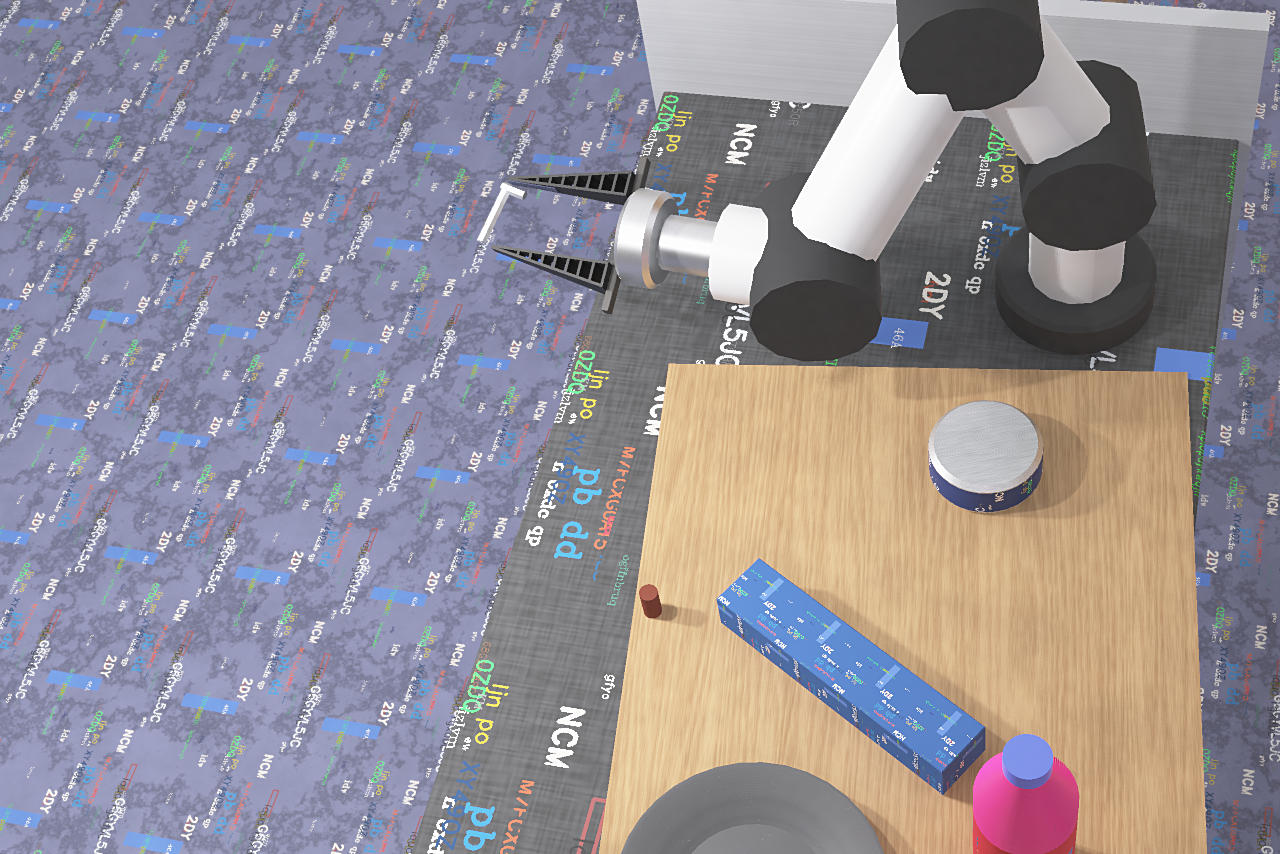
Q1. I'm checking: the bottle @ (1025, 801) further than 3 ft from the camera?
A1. Yes

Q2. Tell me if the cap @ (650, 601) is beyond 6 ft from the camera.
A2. No

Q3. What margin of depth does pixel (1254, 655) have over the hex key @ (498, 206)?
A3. 1.7 ft

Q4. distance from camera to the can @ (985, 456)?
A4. 4.9 ft

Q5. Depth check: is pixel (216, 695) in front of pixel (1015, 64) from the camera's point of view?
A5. No

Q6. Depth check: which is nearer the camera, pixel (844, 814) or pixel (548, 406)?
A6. Pixel (844, 814)

